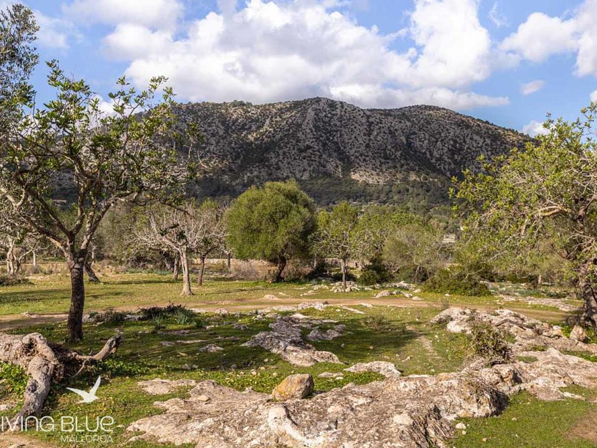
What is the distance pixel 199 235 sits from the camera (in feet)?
146

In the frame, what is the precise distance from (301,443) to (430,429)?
287 centimetres

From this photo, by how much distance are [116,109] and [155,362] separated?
390 inches

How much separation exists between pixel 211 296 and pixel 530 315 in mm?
25796

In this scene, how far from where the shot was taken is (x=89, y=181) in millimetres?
17462

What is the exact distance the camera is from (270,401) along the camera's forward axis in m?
9.74

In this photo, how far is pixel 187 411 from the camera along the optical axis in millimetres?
10134

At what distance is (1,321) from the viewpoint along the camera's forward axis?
77.6 ft

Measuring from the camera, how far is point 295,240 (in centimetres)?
4973

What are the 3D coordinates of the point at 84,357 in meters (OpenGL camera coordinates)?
(-6.86, -4.28, -12.99)

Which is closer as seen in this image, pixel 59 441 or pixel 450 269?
pixel 59 441

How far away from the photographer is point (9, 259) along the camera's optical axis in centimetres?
5196

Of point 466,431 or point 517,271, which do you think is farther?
point 517,271

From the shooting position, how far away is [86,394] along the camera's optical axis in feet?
37.2

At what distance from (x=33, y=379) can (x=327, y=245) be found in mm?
38220

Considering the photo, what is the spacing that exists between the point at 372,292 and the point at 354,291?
2.12 meters

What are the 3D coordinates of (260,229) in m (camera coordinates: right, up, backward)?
(-4.76, -0.69, -50.18)

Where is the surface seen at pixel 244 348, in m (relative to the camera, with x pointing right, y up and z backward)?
(-2.33, -5.36, -17.52)

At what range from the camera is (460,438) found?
8937mm

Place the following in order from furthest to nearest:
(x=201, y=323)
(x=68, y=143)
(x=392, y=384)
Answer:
(x=201, y=323) → (x=68, y=143) → (x=392, y=384)

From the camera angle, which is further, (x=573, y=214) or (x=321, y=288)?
(x=321, y=288)

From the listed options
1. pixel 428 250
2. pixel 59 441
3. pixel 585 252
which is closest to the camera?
pixel 59 441

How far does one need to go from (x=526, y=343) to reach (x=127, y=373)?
55.1 ft
